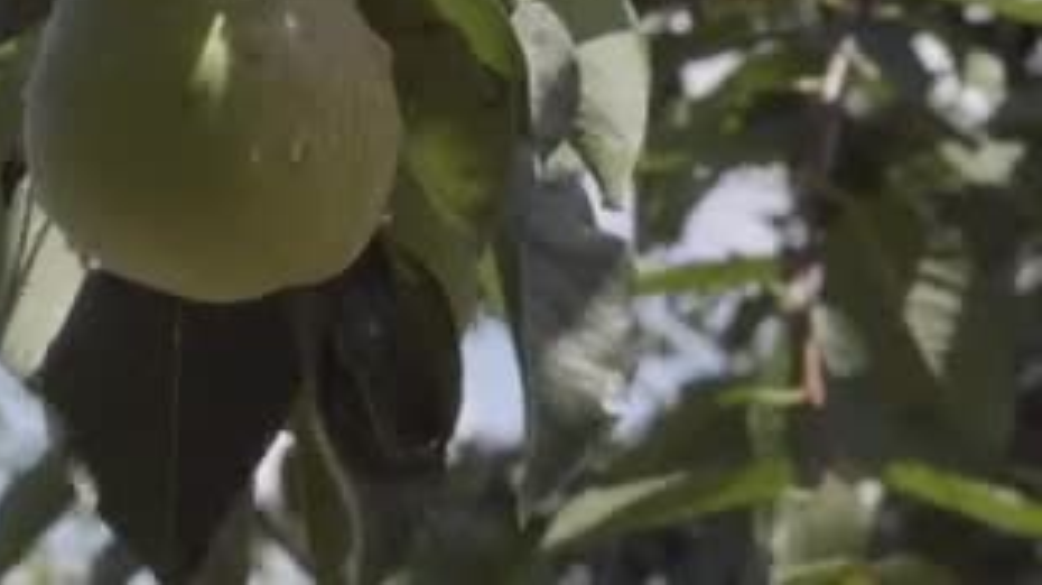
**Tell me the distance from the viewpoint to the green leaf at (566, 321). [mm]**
1017 millimeters

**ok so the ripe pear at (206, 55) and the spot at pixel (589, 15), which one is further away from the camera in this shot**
the spot at pixel (589, 15)

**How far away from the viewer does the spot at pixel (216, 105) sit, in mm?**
850 millimeters

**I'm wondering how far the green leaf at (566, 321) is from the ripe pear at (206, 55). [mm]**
179 millimeters

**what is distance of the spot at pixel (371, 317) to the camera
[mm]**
976 millimeters

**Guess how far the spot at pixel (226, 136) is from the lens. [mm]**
846 millimeters

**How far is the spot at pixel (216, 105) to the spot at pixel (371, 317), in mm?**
137 millimeters

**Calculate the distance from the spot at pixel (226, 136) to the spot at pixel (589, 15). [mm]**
248 millimeters

